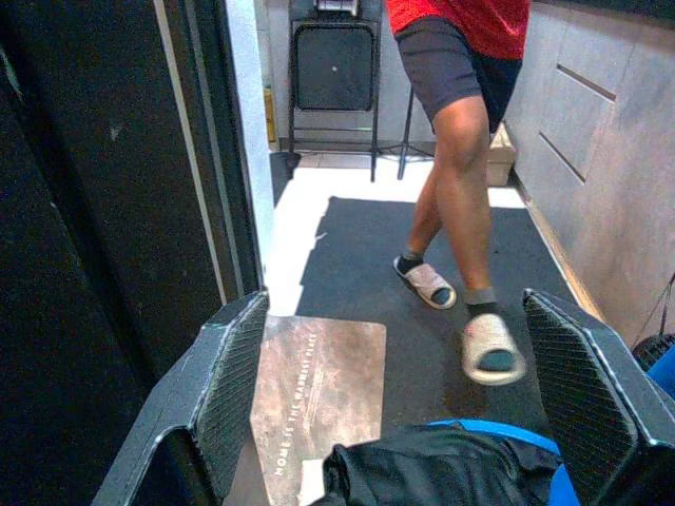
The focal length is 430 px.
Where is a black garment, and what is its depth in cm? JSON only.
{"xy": [446, 73], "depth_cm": 82.8}
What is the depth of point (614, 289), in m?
1.08
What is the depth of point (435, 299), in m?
1.22
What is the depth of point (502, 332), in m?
1.01
